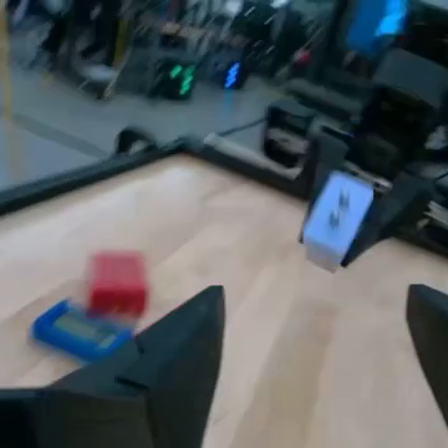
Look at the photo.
Question: Which side of the blue block at <339, 225>, left or right from the camera's view, can a gripper come in from sideways with no risk of bumping the red block at <117, 281>?
Answer: Right

Question: Is it untrue that the red block at <117, 281> is not left of the blue block at <339, 225>?
Answer: Yes

